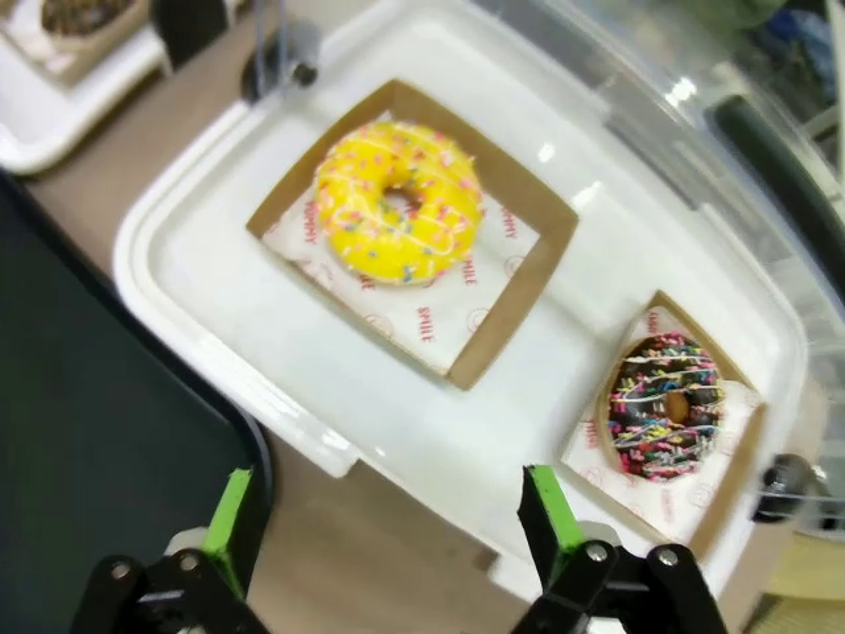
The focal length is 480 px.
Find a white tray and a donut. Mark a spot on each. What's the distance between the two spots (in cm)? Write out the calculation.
White tray: at (209, 289), depth: about 24.3 cm
Donut: at (409, 245), depth: about 24.0 cm
Gap across the image: about 11.2 cm
Depth gap = 24.3 - 24.0 = 0.3 cm
Straight-line distance = sqrt(gap across the image^2 + depth gap^2) = sqrt(11.2^2 + 0.3^2) = 11.2 cm
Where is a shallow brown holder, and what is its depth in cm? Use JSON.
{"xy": [503, 177], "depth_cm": 27.4}
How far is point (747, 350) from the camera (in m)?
0.33
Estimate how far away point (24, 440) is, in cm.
20.9
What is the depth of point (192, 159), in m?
0.23
